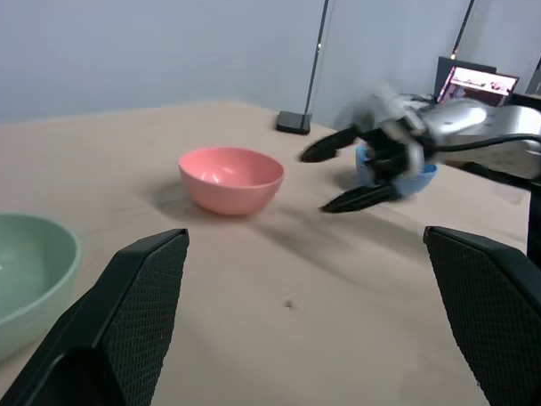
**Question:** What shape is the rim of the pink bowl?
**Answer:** Round

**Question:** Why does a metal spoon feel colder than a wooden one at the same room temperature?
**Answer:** Metal conducts heat away from your hand faster than wood does.

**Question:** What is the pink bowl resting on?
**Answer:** A pale tabletop

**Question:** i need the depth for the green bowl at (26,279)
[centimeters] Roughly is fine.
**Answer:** 27

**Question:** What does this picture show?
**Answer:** A robot's wrist camera looks across a pale tabletop with several colored bowls, while another robot arm reaches in from the right.

